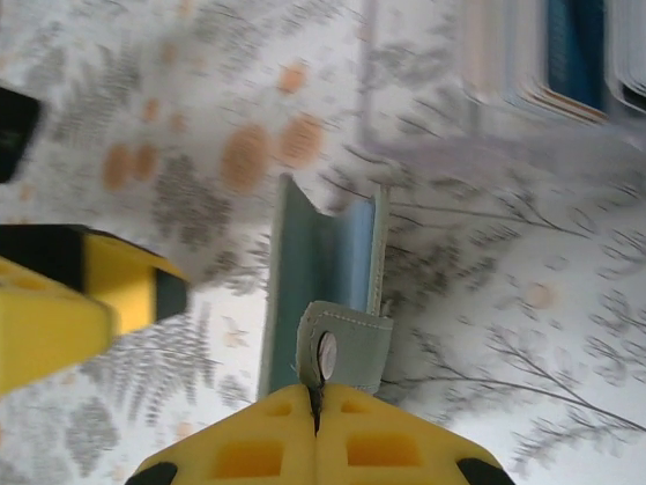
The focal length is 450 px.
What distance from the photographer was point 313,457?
2.50 inches

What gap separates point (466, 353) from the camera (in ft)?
0.585

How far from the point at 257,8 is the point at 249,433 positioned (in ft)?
0.882

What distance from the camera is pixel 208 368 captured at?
0.263 metres

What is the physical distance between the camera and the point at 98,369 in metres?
0.333

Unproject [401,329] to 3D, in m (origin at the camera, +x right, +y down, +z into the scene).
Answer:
(0.034, 0.037, 0.195)

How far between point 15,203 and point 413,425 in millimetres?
528

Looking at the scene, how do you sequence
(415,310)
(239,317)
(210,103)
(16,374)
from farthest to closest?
(210,103), (239,317), (415,310), (16,374)

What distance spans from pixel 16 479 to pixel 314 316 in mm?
444

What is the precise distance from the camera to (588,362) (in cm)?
15.4

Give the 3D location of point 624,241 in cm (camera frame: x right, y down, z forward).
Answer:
(10.1, 0.0, 15.2)

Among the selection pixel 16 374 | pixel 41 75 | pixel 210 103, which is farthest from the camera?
pixel 41 75

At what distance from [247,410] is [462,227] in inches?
5.19

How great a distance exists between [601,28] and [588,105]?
0.020 meters

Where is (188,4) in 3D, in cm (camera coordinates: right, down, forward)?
(-9.7, -17.2, 31.8)

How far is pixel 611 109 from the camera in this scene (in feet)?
0.377

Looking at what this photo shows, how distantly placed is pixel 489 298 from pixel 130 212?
26.3 centimetres

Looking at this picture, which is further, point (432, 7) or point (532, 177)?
point (432, 7)

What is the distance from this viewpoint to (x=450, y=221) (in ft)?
0.616

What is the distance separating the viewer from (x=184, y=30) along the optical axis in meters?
0.317

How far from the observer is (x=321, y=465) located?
0.062 m

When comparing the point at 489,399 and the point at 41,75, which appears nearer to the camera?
the point at 489,399

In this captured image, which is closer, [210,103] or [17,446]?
[210,103]
